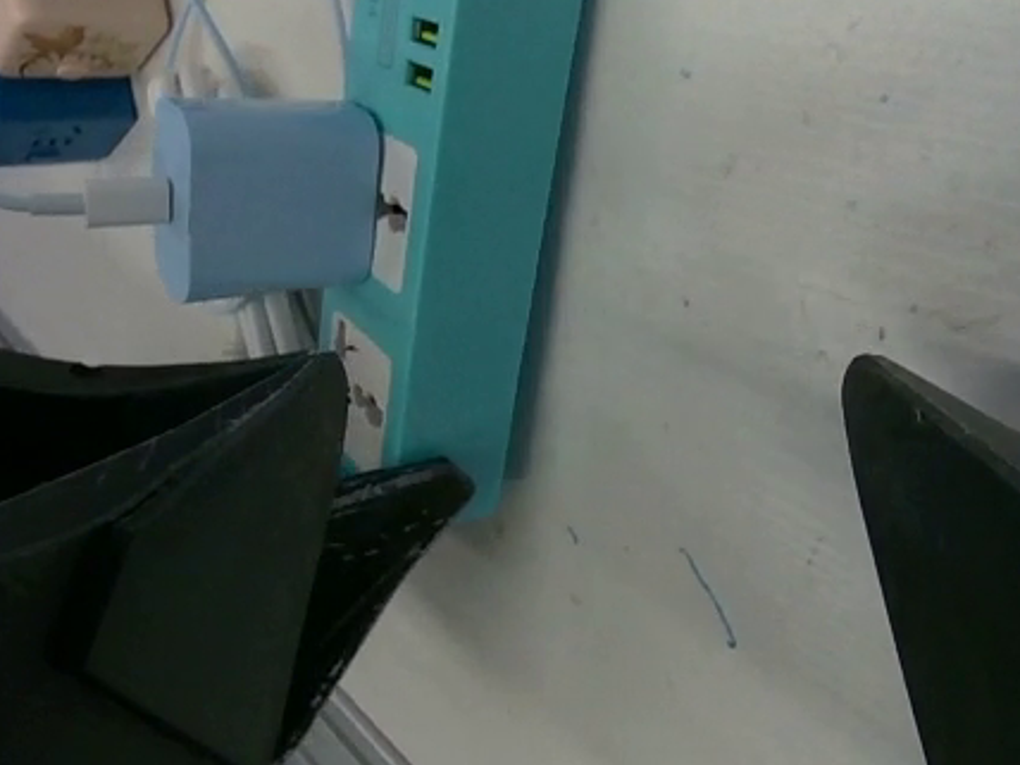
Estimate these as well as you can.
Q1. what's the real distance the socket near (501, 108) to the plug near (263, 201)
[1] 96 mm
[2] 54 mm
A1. 2

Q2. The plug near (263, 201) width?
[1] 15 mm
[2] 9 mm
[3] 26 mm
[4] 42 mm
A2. 4

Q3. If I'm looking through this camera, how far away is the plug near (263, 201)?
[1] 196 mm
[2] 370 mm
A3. 1

